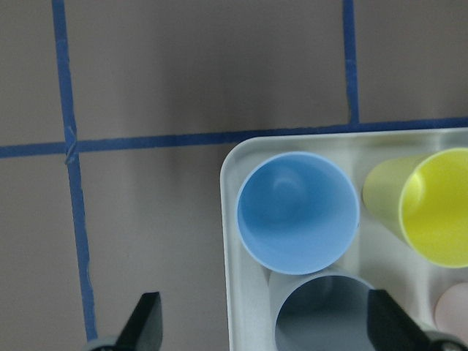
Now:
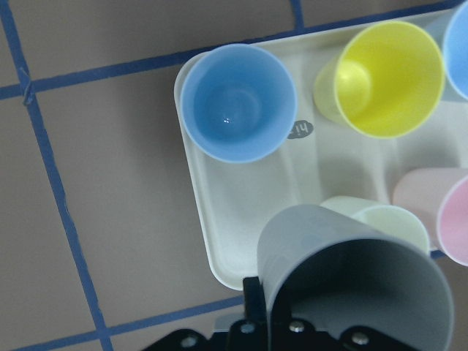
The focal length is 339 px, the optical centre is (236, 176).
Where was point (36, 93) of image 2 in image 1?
[80, 154]
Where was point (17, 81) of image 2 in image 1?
[63, 139]
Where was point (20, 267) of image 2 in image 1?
[27, 329]
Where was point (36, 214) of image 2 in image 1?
[55, 276]
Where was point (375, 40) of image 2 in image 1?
[442, 158]
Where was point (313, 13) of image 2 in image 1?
[370, 110]
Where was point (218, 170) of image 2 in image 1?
hidden
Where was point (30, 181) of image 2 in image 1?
[55, 241]
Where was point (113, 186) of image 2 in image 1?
[140, 257]
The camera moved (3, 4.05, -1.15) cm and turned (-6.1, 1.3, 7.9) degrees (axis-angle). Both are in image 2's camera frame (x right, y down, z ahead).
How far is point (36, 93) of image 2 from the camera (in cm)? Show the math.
Match in image 1: (80, 154)
Lens distortion: small
Corrected for the turn = (80, 154) rotated by (6.1, -1.3, -7.9) degrees = (65, 140)
Disparity in y = 140 - 93 = 47 px
Pixels from centre = 140 - 176 = -36 px
Depth = (focal length * move down - pixels from centre * move ahead) / disparity = (339 * 4.05 - (-36) * (-1.15)) / 47 = (1372.95 - 41.4) / 47 = 1331.55 / 47 = 28.3 cm
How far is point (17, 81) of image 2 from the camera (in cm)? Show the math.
Match in image 1: (63, 139)
Lens distortion: small
Corrected for the turn = (63, 139) rotated by (6.1, -1.3, -7.9) degrees = (45, 127)
Disparity in y = 127 - 81 = 46 px
Pixels from centre = 127 - 176 = -49 px
Depth = (focal length * move down - pixels from centre * move ahead) / disparity = (339 * 4.05 - (-49) * (-1.15)) / 46 = (1372.95 - 56.35) / 46 = 1316.6 / 46 = 28.6 cm
